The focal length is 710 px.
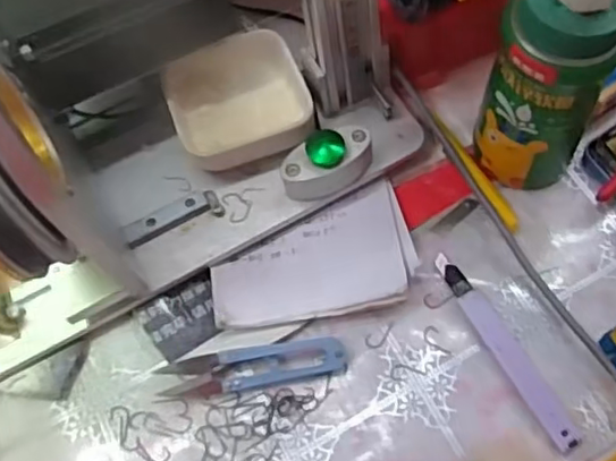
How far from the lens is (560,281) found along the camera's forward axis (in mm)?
420

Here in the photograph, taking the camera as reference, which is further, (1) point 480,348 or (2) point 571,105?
(1) point 480,348

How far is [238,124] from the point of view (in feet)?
1.483

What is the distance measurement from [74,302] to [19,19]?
0.558ft

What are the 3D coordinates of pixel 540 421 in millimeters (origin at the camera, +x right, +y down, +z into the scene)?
(129, 106, 380)

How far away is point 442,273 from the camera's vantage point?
425 millimetres

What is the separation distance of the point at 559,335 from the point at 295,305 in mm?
156

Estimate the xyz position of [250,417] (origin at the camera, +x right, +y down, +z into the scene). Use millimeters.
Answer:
(-30, 105, 408)

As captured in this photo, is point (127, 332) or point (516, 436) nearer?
point (516, 436)

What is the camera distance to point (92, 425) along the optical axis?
41.6 cm

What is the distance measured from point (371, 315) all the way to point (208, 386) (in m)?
0.100

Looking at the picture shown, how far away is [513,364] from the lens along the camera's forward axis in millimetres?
396

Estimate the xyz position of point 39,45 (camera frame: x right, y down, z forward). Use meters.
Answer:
(-0.135, -0.095, 0.386)

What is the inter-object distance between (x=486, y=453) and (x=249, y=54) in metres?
0.286

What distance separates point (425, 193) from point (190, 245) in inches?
5.88

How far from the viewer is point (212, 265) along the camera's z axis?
0.434m

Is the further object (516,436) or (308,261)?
(308,261)

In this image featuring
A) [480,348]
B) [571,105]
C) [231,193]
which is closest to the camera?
[571,105]

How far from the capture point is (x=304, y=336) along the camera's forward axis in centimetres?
41.8

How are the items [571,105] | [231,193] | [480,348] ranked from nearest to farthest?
[571,105] < [480,348] < [231,193]

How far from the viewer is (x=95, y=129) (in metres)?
0.466

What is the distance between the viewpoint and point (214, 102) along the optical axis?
0.460 metres

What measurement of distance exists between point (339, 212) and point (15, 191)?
20.2 centimetres
